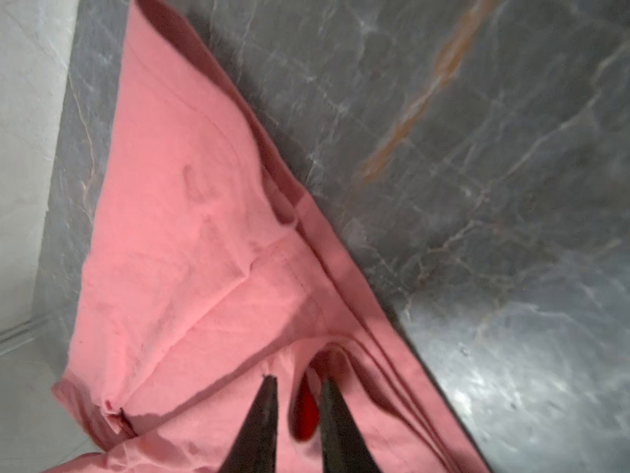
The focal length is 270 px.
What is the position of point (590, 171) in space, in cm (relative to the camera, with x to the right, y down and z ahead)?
(6.4, -1.4, 6.6)

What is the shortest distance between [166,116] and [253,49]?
5.0cm

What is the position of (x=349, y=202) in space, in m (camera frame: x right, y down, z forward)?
(0.012, -0.011, 0.096)

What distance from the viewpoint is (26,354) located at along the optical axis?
58.6 cm

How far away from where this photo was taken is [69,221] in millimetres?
236

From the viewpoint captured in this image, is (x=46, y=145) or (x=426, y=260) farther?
(x=46, y=145)

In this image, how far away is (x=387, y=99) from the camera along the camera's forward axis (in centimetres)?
8.1

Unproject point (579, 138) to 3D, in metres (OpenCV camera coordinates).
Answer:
(0.061, -0.021, 0.065)

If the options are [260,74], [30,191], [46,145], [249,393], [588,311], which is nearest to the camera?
[588,311]

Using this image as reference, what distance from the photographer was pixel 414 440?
0.106 m

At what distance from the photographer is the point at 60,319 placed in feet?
1.182

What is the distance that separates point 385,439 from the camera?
112 millimetres

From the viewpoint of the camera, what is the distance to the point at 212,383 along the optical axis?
17.6 cm

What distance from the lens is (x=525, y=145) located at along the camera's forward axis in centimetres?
7.0

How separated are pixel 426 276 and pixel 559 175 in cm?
4.1

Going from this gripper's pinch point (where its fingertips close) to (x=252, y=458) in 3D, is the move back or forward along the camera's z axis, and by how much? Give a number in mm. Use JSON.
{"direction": "back", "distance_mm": 35}

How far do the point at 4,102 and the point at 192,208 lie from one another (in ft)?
0.663

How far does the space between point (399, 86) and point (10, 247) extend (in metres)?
0.502

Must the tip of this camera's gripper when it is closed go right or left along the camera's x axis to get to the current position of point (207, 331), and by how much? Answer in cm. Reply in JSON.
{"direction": "left", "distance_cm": 5.9}

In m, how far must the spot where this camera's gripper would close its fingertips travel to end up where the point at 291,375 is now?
0.036

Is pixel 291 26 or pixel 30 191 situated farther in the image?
pixel 30 191

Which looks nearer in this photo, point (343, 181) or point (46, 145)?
point (343, 181)

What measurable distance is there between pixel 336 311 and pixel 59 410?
2.819ft

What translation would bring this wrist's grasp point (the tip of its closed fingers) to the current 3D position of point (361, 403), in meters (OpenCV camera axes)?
(0.026, 0.014, 0.017)

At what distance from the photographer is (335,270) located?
10.6 cm

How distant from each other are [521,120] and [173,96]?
122 millimetres

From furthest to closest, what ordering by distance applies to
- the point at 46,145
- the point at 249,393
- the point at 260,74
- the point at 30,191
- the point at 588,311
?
the point at 30,191 → the point at 46,145 → the point at 249,393 → the point at 260,74 → the point at 588,311
